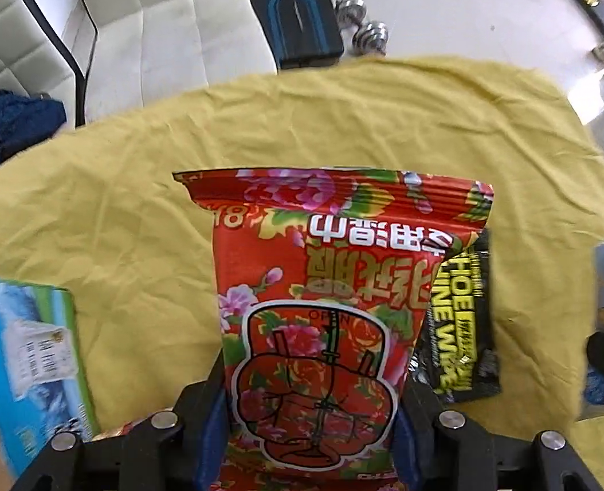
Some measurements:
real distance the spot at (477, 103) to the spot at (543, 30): 1.797 m.
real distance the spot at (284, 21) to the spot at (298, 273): 1.226 m.
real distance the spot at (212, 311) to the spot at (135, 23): 0.824 m.
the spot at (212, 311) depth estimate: 0.245 m.
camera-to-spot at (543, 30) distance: 1.266 m.
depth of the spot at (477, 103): 0.285 m.
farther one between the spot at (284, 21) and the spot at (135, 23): The spot at (284, 21).
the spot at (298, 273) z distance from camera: 0.085 m.
